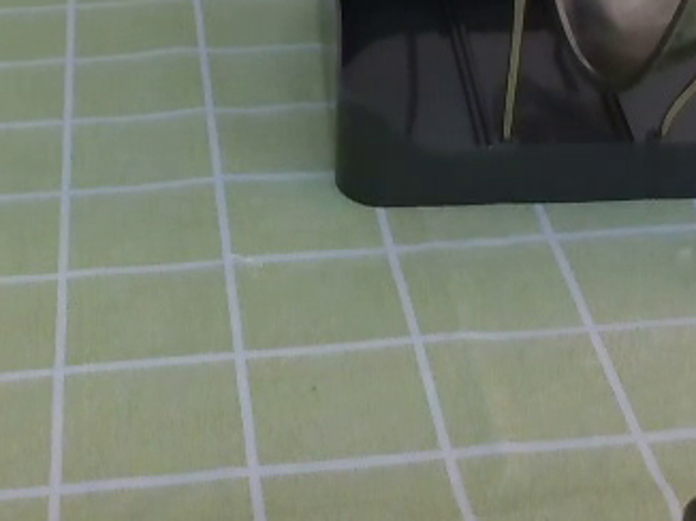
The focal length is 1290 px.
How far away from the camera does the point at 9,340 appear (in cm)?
37.2

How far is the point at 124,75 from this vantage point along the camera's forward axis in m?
0.49

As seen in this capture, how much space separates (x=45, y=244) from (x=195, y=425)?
95 millimetres

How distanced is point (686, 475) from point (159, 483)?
0.14 metres

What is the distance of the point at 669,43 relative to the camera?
38.1cm

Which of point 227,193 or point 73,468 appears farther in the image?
point 227,193

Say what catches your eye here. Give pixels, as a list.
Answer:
- rack tray [455,141]

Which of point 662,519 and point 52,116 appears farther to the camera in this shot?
point 52,116

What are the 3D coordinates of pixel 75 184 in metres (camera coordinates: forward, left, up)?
(0.432, 0.092, 0.026)

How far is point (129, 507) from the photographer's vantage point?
0.33 meters

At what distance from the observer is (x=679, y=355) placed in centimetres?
37.1

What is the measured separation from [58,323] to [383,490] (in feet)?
0.37

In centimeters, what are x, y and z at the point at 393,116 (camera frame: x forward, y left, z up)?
(47.0, -1.7, 5.3)

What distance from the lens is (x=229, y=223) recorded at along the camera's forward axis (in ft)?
1.37

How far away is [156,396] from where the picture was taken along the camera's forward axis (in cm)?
35.5

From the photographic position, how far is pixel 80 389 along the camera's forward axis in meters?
0.36

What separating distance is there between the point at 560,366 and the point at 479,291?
0.04m
